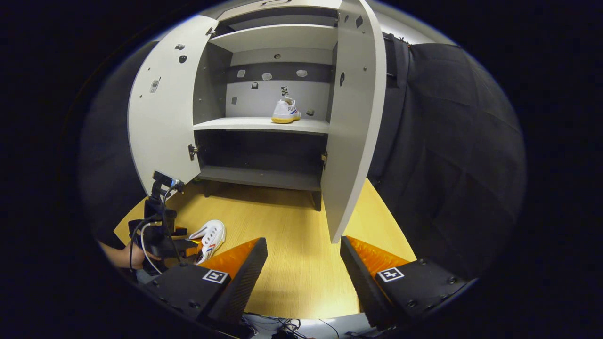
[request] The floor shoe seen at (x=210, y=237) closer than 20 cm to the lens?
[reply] No
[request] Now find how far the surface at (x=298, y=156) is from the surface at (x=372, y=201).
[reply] Estimated: 43.0 cm.
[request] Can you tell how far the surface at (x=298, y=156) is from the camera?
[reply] Maybe 72.8 cm.
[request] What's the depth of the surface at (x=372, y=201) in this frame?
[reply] It's about 64.0 cm away.
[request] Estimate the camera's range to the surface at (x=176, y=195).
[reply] Roughly 50.7 cm from the viewpoint.
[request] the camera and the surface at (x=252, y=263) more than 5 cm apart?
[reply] Yes
